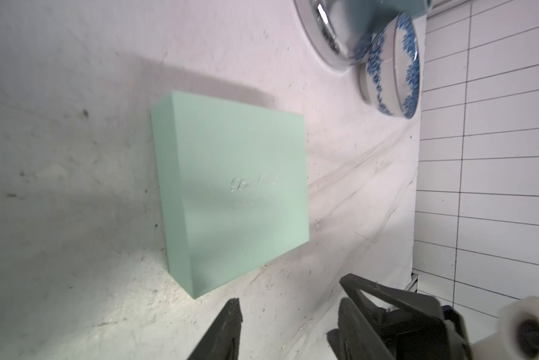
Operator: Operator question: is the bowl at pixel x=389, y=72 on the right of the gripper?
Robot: yes
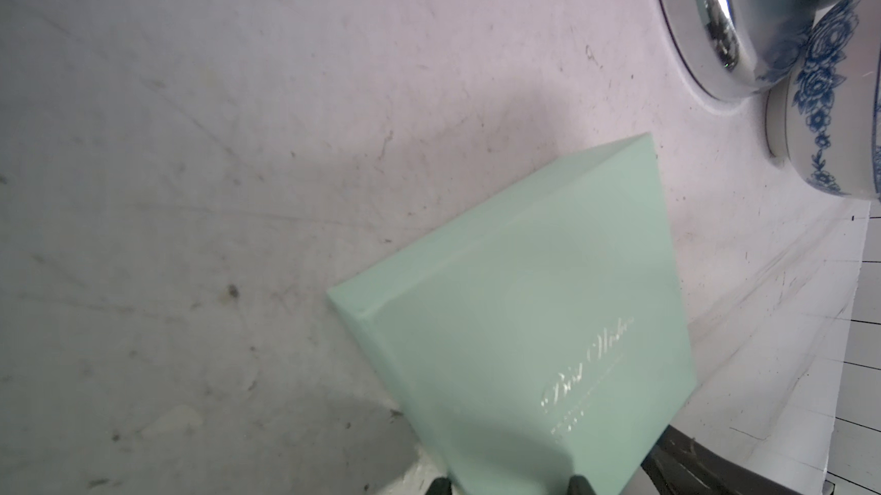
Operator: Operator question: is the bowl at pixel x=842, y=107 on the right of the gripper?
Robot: yes
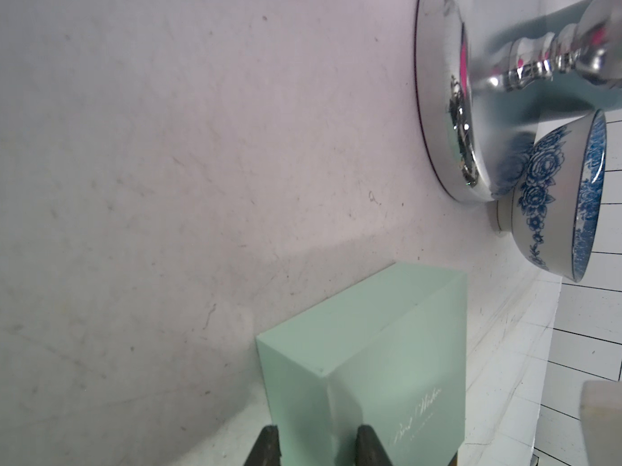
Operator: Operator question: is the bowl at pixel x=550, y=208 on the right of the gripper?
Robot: yes
